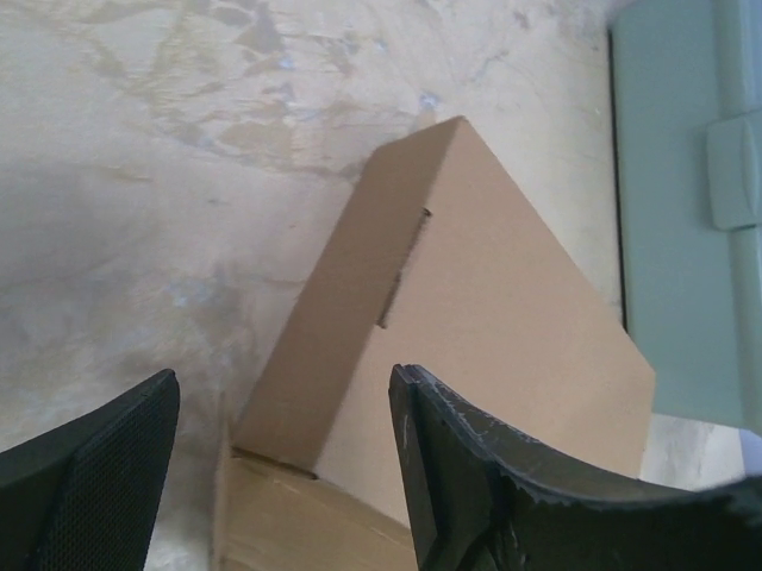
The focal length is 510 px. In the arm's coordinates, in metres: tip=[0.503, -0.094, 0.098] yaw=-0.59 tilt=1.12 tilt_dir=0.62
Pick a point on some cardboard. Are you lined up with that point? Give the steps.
Cardboard: pixel (450, 290)
Where the gripper would land, going straight down: (182, 373)
Error right in the picture ≈ 0.097 m
Error up in the picture ≈ 0.036 m
Picture right, in the arm's axes = (cos(yaw), sin(yaw)) = (cos(-0.59), sin(-0.59)) = (0.831, -0.556)
Picture up, in the arm's axes = (-sin(yaw), cos(yaw)) = (0.556, 0.831)
Move = error right × picture right + error up × picture up = 0.097 × (0.831, -0.556) + 0.036 × (0.556, 0.831) = (0.101, -0.024) m
New position = tip + move = (0.503, -0.094) + (0.101, -0.024) = (0.604, -0.118) m
Distance to move = √(0.101² + (-0.024)²) = 0.104 m
Lined up (within 0.02 m)? 0.104 ≥ 0.02, so no
